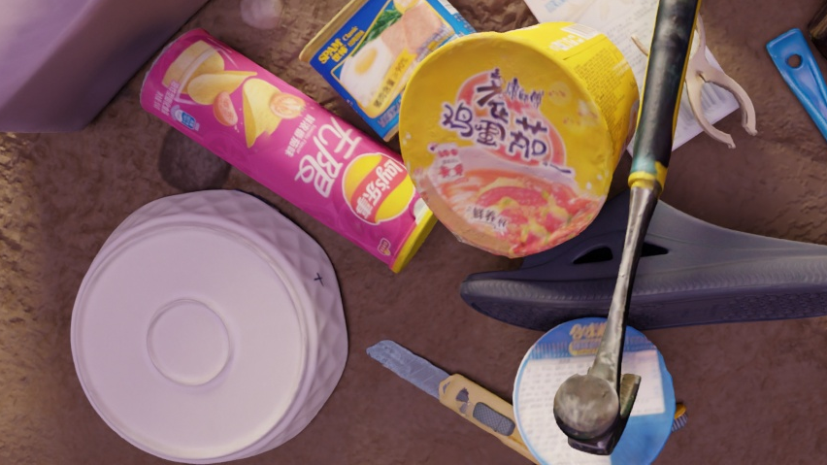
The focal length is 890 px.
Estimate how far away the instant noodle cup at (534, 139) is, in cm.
56.6
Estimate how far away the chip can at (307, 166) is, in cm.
61.5
